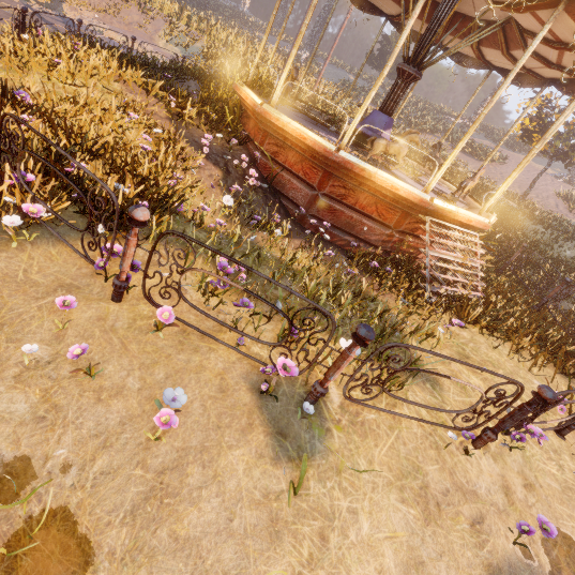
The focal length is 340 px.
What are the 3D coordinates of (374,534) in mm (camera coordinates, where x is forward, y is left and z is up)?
(2598, -610, -1763)

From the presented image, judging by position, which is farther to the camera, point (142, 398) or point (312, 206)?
point (312, 206)

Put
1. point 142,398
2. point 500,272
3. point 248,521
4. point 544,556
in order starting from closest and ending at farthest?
point 248,521
point 142,398
point 544,556
point 500,272

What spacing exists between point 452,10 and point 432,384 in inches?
312

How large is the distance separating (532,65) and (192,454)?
11396 mm

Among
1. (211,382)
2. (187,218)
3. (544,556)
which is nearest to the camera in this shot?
(211,382)

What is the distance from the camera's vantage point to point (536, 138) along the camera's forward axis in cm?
1770

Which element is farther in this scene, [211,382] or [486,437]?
[486,437]

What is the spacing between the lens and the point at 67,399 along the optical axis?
2234mm

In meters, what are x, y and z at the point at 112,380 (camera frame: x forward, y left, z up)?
(2.48, 1.29, -0.68)

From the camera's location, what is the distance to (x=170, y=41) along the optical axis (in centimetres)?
1942

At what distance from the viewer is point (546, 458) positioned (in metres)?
4.27

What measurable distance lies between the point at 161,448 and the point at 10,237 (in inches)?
94.7

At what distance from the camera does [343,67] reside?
166 ft

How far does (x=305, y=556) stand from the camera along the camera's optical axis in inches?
90.2

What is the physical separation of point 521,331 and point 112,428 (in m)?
6.99

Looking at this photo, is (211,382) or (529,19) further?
(529,19)

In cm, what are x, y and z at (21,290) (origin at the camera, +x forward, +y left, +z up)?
(267, 217, -2)

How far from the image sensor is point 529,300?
1035cm

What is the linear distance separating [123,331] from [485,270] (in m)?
10.8

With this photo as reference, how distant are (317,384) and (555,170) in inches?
1719

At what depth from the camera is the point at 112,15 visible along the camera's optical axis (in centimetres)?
1826

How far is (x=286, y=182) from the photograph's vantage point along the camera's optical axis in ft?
24.8
